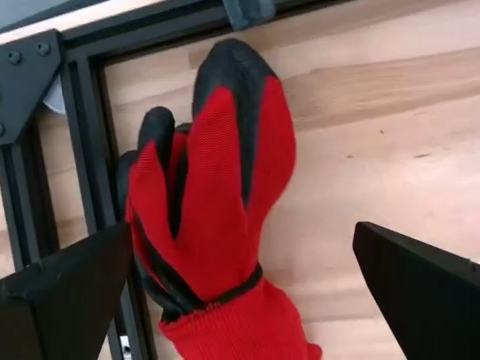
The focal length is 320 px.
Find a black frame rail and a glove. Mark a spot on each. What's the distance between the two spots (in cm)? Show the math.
Black frame rail: at (17, 66), depth ≈ 19.5 cm
Glove: at (206, 174), depth ≈ 12.7 cm
Difference in the image plane ≈ 13.5 cm
Depth difference = 19.5 - 12.7 = 6.8 cm
Total distance = √(difference in the image plane² + depth difference²) = √(13.5² + 6.8²) = 15.1 cm
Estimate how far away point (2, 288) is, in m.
0.07
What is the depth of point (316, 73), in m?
0.19
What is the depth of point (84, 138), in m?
0.20
